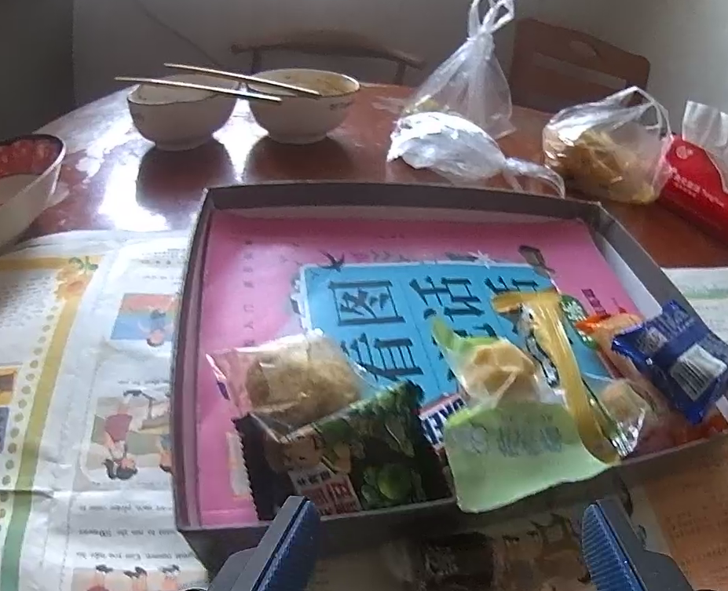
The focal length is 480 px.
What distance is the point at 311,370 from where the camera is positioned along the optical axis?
195 millimetres

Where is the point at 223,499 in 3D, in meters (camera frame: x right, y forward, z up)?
(-0.060, 0.180, -0.079)

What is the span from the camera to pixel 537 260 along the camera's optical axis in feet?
1.12

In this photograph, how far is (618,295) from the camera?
320 millimetres

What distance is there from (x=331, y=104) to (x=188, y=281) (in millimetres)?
272

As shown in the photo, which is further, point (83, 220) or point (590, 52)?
point (590, 52)

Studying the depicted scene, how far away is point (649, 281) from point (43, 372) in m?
0.40

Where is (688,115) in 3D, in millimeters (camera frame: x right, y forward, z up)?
(390, 487, 251)

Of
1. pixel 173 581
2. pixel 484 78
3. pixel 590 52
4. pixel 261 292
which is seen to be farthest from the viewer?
pixel 590 52

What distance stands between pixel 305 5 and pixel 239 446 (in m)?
1.26

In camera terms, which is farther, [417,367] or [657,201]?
[657,201]

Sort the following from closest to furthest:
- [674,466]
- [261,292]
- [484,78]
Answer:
1. [674,466]
2. [261,292]
3. [484,78]

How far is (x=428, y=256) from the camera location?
0.33 metres

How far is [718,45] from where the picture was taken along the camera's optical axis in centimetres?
88.3

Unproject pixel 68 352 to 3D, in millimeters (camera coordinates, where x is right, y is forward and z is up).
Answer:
(-171, 240, -24)

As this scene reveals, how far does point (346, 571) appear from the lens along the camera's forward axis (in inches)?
6.72

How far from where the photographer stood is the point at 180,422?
181 mm

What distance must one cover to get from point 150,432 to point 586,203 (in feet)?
1.17

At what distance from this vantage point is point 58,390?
22.0 cm

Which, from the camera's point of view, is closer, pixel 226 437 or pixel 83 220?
pixel 226 437

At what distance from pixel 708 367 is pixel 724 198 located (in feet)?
1.33

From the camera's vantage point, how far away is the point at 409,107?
540 millimetres

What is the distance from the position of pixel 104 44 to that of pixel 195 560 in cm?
136.4
